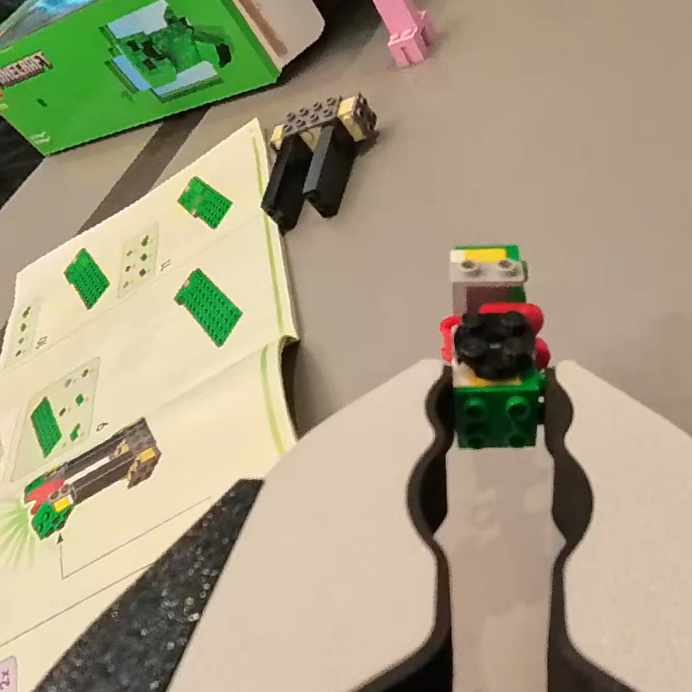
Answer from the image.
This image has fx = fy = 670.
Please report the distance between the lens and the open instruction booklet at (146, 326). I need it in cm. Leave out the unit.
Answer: 34.4
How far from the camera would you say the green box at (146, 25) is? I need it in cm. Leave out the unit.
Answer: 46.2
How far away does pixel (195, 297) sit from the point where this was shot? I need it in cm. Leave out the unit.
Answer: 33.4
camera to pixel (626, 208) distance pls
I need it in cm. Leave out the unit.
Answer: 21.8
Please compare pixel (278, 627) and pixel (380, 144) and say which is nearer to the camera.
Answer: pixel (278, 627)
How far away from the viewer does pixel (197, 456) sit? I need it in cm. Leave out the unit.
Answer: 23.8
